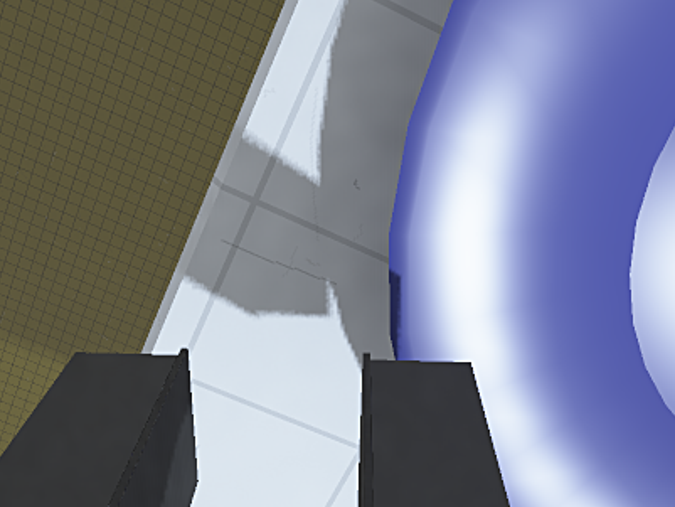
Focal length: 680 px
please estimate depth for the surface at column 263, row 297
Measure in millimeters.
approximately 122 millimeters

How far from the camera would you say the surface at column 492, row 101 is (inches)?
approximately 3.6 inches

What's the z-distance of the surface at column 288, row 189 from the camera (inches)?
approximately 4.5 inches

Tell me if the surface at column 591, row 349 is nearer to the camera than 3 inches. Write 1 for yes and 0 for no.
0

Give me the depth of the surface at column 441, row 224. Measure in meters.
approximately 0.098 meters

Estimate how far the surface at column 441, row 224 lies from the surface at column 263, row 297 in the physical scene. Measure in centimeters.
approximately 3.9 centimeters

